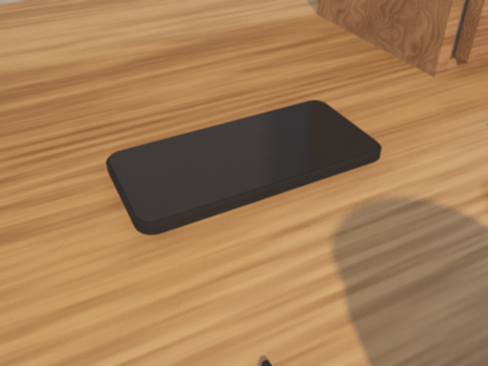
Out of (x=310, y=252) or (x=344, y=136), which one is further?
(x=344, y=136)

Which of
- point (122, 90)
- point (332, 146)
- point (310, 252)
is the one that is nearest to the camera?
point (310, 252)

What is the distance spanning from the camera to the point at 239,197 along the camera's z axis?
24.0 centimetres

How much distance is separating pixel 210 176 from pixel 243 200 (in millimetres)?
23

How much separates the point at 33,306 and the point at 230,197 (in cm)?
9.8

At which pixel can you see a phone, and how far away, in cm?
(235, 164), 26.1 cm

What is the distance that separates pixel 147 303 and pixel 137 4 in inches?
15.18

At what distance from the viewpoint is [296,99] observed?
0.335m

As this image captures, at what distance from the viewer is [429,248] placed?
8.71 inches

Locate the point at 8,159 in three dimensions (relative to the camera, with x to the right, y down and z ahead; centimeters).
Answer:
(-13.4, -1.3, 28.2)

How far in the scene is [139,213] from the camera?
9.08 inches

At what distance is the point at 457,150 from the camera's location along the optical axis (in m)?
0.283

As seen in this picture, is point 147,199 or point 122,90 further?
point 122,90

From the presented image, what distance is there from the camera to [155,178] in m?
0.252

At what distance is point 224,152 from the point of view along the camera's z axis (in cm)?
27.0

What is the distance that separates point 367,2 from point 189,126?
0.648 feet

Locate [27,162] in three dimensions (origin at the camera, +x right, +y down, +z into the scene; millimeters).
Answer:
(-122, -11, 279)

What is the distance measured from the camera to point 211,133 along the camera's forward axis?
285mm
